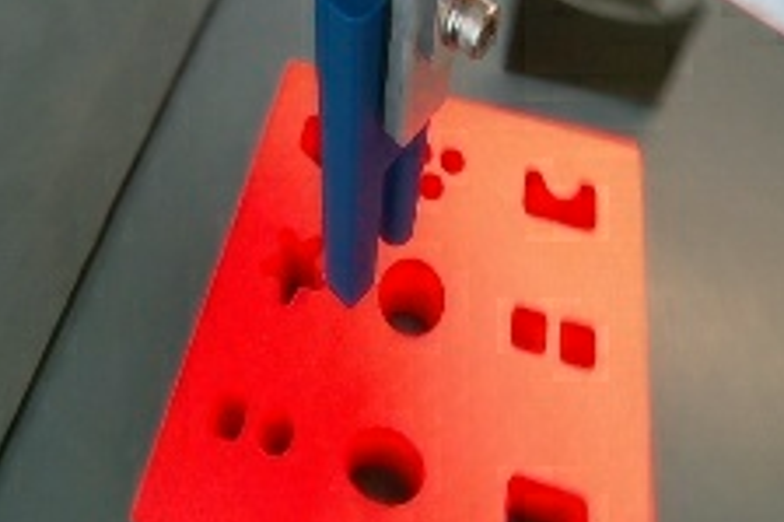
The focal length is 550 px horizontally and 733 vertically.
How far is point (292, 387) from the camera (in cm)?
27.4
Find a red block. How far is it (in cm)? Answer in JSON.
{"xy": [411, 457], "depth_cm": 26.7}
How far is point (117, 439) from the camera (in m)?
0.313
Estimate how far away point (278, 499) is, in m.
0.251
